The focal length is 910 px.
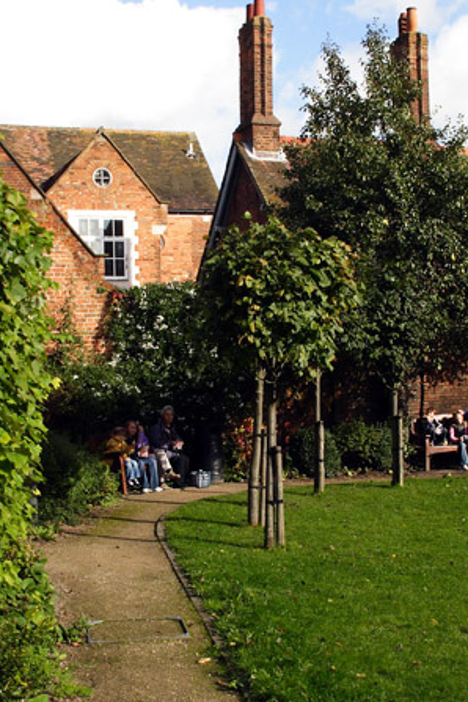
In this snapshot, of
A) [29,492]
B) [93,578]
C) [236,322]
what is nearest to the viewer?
[29,492]

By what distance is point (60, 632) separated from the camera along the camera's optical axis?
6302mm

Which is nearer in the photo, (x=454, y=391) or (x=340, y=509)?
(x=340, y=509)

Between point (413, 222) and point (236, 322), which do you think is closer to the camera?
point (236, 322)

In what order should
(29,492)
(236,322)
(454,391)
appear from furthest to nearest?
(454,391) > (236,322) > (29,492)

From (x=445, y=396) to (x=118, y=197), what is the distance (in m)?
14.3

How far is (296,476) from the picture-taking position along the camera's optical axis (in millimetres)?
17779

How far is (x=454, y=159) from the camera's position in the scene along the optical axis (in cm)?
1885

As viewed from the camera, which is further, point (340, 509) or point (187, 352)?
point (187, 352)

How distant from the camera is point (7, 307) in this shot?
550 centimetres

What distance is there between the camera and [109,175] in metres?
31.1

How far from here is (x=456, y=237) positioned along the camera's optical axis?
734 inches

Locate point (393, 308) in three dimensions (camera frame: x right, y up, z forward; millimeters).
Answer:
(3169, 829, 18403)

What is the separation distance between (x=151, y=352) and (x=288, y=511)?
547cm

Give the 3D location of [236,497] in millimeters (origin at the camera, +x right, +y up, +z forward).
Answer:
(37, -2381, 14772)

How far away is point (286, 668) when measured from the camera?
6.13 metres

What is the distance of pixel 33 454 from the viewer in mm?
6100

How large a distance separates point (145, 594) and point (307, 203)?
38.7ft

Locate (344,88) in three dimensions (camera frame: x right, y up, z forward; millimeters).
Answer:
(2299, 5442, 19571)

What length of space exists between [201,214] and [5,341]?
29750 millimetres

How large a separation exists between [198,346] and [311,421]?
452 cm

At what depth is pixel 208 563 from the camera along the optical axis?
940 centimetres

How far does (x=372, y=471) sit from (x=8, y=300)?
45.2ft
